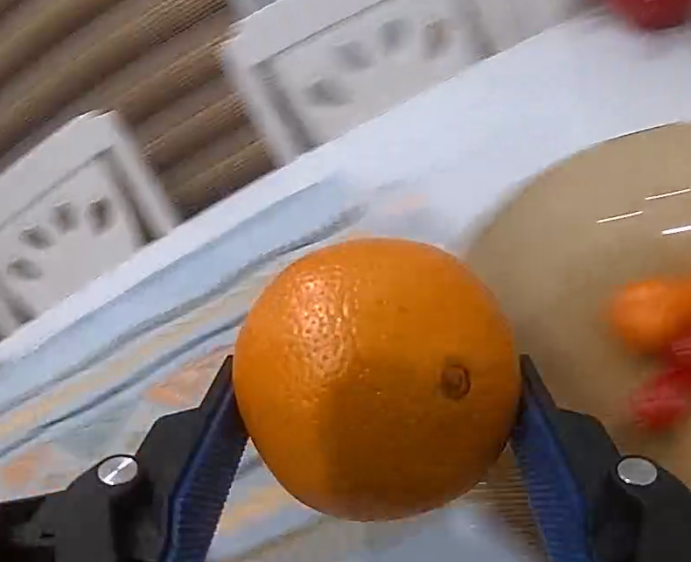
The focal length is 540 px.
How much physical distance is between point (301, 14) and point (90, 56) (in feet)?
4.230

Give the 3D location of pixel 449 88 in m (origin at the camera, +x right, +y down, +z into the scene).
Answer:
(0.125, -0.231, 0.616)

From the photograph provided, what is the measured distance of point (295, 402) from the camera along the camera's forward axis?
98 mm

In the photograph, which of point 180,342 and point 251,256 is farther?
point 251,256

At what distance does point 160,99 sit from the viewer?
1724 millimetres

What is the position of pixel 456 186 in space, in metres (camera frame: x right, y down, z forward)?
(0.097, -0.082, 0.460)

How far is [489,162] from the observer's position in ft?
1.523

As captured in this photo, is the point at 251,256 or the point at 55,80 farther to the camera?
the point at 55,80

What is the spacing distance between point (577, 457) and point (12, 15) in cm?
199.0

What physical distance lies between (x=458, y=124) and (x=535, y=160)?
12.7cm

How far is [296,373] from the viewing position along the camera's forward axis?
9.8 centimetres

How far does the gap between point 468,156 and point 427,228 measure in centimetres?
11.8

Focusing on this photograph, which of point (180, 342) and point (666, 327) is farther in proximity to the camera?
point (180, 342)

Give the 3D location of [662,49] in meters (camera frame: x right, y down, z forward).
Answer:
(0.350, -0.250, 0.482)

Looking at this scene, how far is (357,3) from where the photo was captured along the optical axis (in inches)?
26.03

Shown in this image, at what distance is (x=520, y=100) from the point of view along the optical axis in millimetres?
523

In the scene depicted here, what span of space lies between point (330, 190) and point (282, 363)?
455 mm

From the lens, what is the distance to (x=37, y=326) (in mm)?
655

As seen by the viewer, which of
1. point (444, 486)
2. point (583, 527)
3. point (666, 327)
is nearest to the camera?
point (583, 527)

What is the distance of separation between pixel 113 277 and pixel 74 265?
18.6 cm

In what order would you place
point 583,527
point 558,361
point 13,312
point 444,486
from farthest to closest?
point 13,312
point 558,361
point 444,486
point 583,527

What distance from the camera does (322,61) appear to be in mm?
689

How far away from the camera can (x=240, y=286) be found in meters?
0.459
